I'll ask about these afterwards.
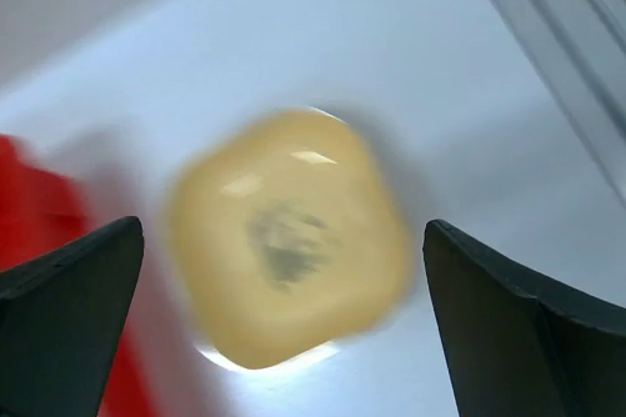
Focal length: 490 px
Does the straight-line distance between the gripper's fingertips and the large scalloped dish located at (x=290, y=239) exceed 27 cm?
No
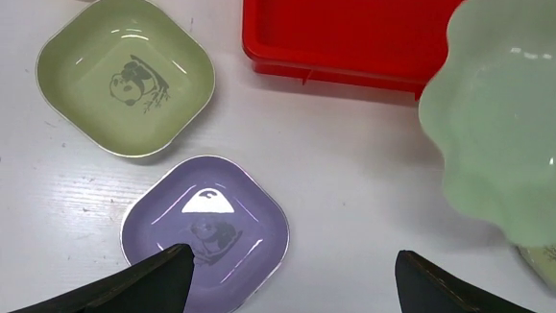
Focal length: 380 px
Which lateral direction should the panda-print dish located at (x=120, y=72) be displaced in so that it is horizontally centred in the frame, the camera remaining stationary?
right
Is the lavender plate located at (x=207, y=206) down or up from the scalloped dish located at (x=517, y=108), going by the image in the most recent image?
down
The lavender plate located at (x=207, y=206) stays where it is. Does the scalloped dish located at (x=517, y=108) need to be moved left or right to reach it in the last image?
left
